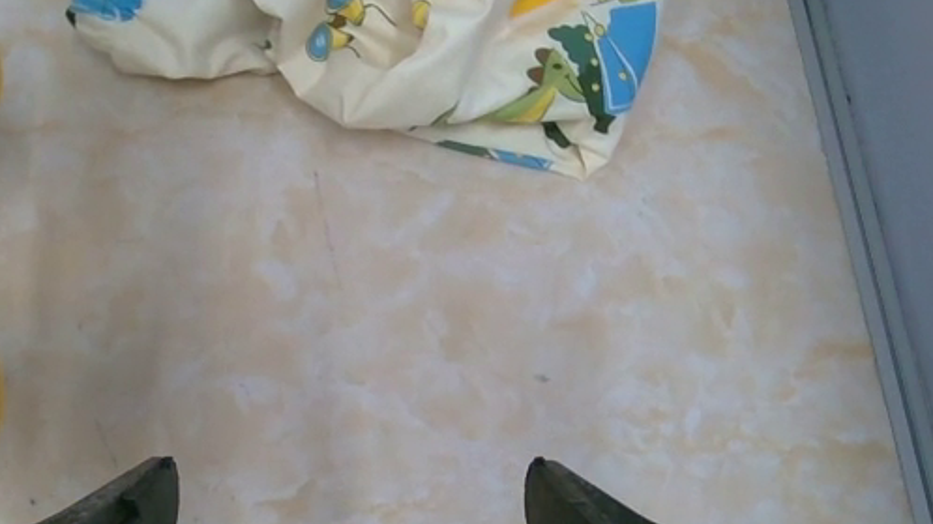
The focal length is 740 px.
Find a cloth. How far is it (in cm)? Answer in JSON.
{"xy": [459, 32], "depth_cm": 31.3}
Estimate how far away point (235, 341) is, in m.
0.345
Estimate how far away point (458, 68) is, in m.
0.325
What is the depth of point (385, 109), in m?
0.336
